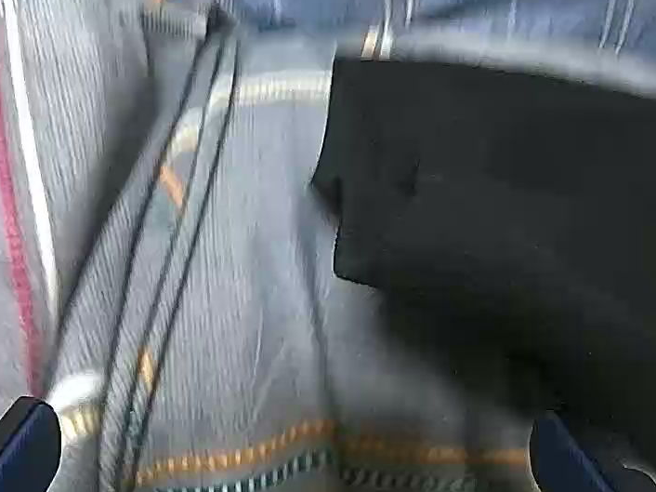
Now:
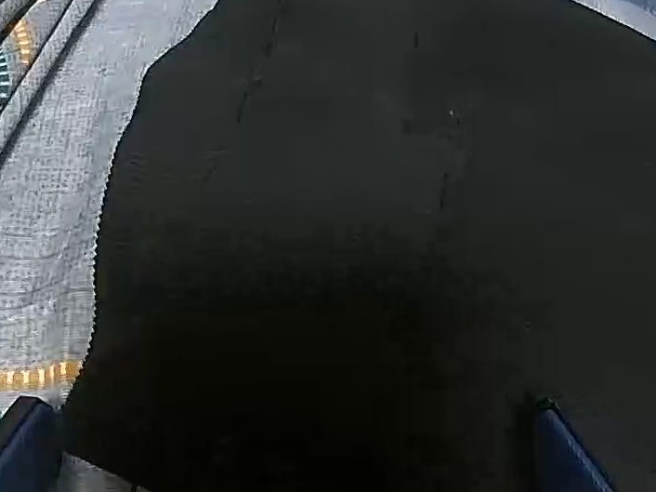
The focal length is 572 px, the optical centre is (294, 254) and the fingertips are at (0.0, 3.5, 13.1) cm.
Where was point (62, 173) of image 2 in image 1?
[236, 294]
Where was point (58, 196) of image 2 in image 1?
[238, 314]
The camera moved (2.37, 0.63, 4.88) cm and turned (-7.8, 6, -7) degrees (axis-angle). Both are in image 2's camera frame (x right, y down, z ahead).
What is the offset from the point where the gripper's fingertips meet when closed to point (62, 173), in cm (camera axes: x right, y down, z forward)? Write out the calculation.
In image 1: (236, 294)
Lens distortion: too large to triangulate
Estimated depth ~ 14.8 cm
Right of the camera ~ -6.4 cm
Down from the camera ~ -2.2 cm
Offset = (right, down, depth) - fingertips = (-6.4, -2.2, 14.8) - (0.0, 3.5, 13.1) = (-6.4, -5.7, 1.7) cm
Between the fingers? no
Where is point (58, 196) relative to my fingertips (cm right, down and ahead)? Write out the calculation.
In image 1: (238, 314)
Lens distortion: too large to triangulate
Estimated depth ~ 14.4 cm
Right of the camera ~ -6.3 cm
Down from the camera ~ -1.6 cm
Offset = (right, down, depth) - fingertips = (-6.3, -1.6, 14.4) - (0.0, 3.5, 13.1) = (-6.3, -5.1, 1.3) cm
Between the fingers? no
